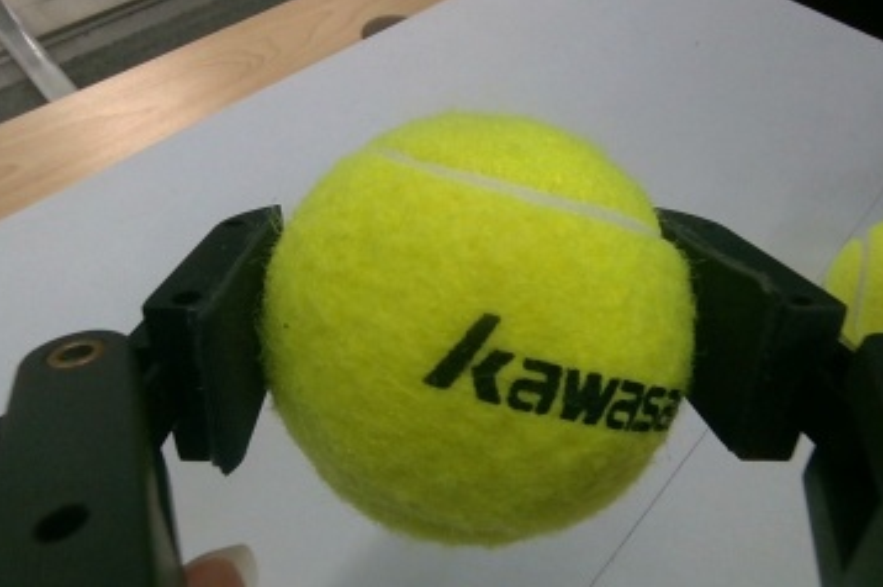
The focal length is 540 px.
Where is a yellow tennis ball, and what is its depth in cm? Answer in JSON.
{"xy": [477, 324], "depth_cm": 6.9}
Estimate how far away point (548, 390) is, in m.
0.071
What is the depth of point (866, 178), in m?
0.316
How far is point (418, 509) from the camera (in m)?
0.079
